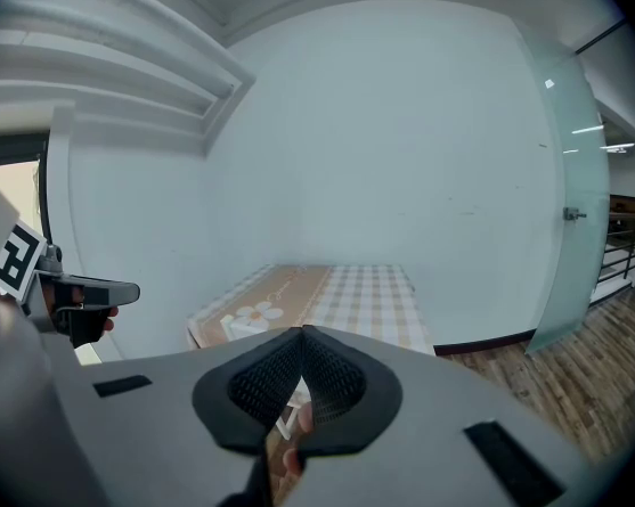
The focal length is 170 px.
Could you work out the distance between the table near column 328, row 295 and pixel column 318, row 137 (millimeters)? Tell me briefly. Best guess: 810 millimetres.
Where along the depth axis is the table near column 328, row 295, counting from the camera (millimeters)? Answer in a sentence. The camera is 648 millimetres from the table near column 328, row 295.
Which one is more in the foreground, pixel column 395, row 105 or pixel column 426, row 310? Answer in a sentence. Pixel column 395, row 105 is the nearer one.
